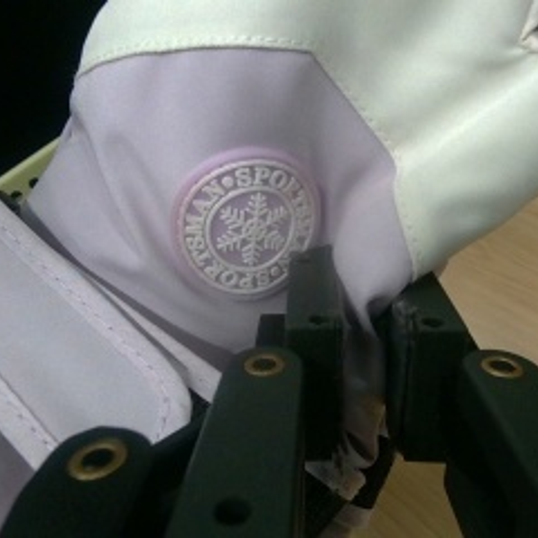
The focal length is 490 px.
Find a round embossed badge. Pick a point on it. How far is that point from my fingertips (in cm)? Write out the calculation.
Where the fingertips would meet: pixel (344, 297), depth ≈ 11.2 cm
Round embossed badge: pixel (249, 207), depth ≈ 8.4 cm
Ahead = object depth - fingertip depth = 8.4 - 11.2 = -2.8 cm
Right of the fingertips ≈ -1.8 cm
Down from the fingertips ≈ -1.7 cm
Straight-line distance = √(ahead² + right² + down²) = √((-2.8)² + (-1.8)² + (-1.7)²) = 3.7 cm
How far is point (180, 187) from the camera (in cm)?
7.9
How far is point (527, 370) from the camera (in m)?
0.07
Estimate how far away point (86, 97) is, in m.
0.08
